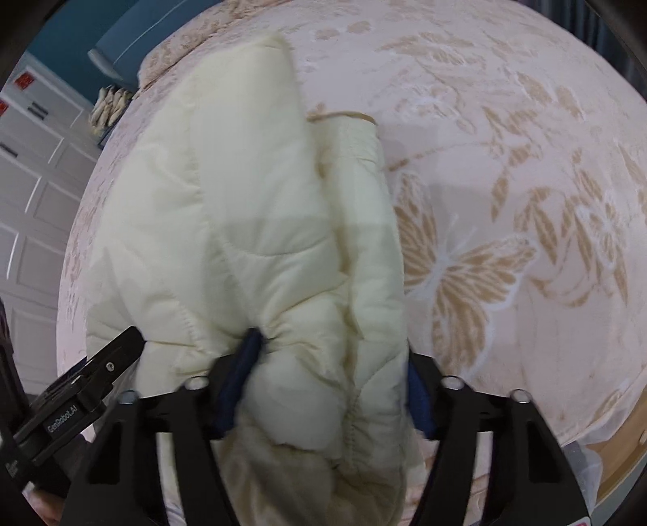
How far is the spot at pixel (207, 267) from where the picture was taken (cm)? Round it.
11 cm
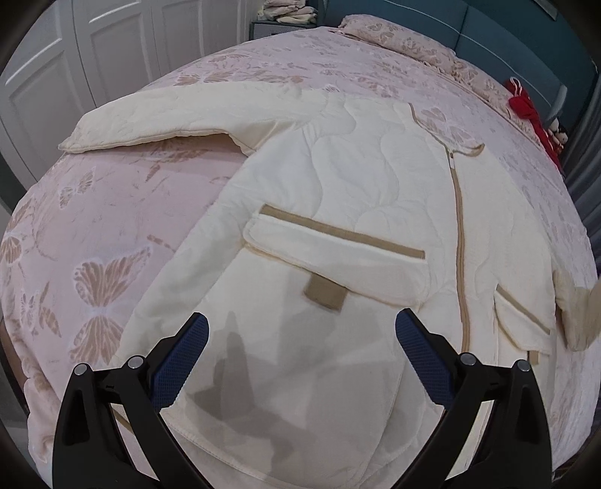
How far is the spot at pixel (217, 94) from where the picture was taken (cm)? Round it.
29 cm
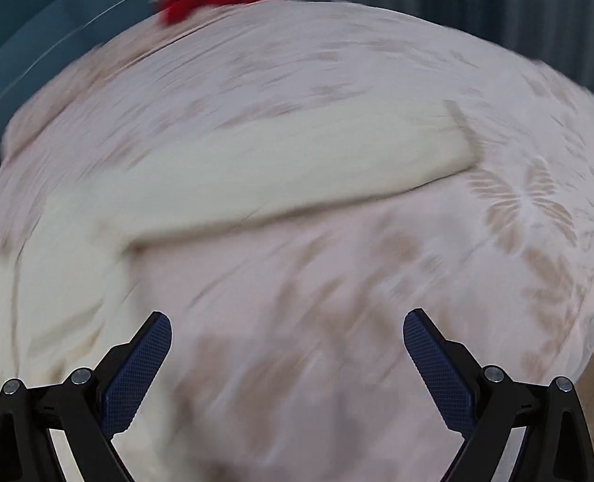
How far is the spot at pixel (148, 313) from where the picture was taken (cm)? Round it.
27 cm
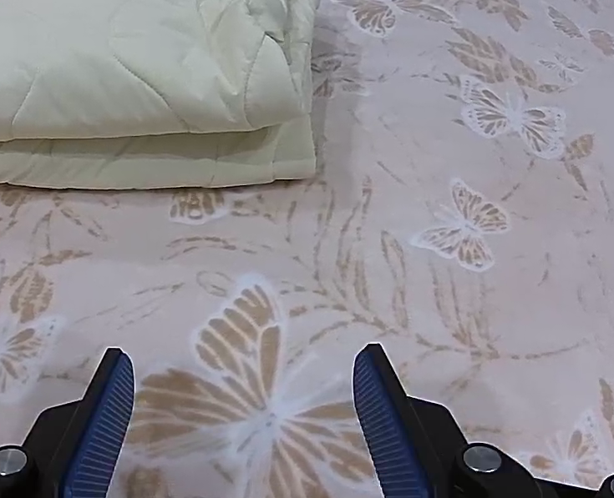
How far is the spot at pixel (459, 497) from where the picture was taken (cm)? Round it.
8 cm
